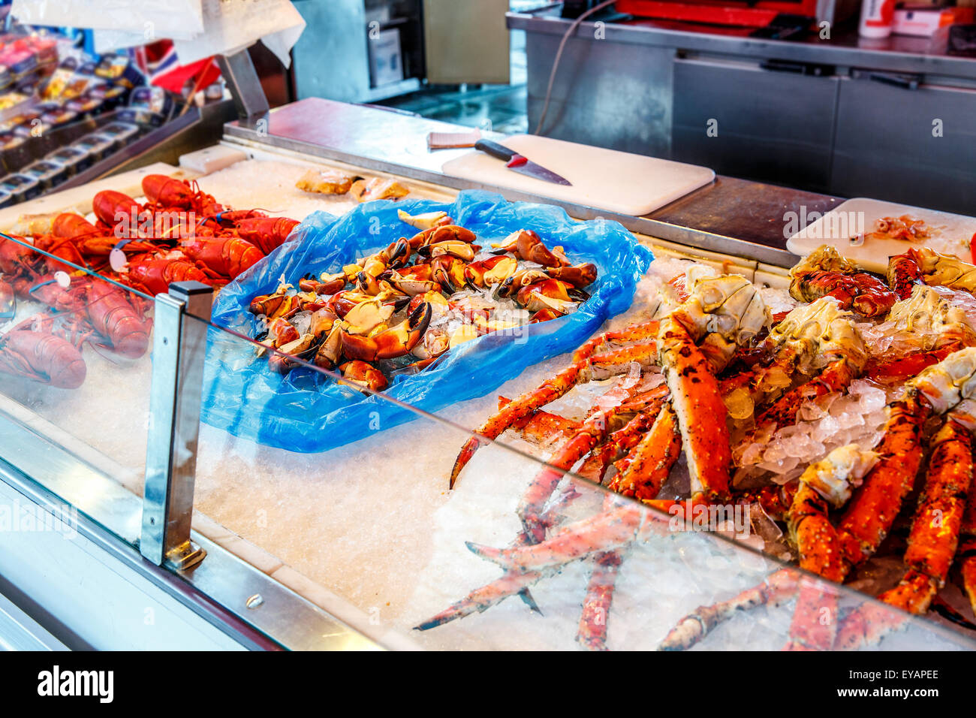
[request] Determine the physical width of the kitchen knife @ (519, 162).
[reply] 0.03m
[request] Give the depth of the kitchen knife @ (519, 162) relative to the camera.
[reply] 2.50m
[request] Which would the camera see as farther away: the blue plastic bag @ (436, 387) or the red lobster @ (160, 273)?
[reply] the red lobster
